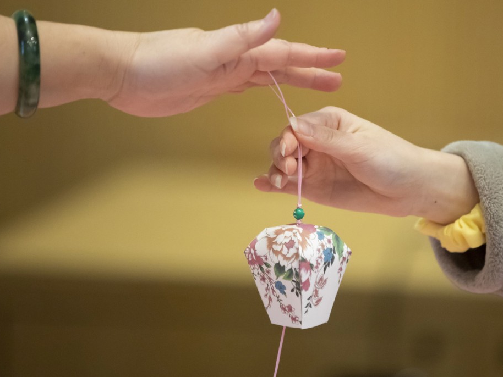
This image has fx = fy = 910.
How far should the jaws open to grab the paper lantern seen at x=298, y=272? Answer: Roughly 7.7 cm.
Please compare the yellow scrunchie and the paper lantern seen at x=298, y=272 and say which is nearer to the camera. Answer: The paper lantern.
In the real world, how long is the marbled green bangle seen at x=28, y=64? Answer: Roughly 7.0 cm.
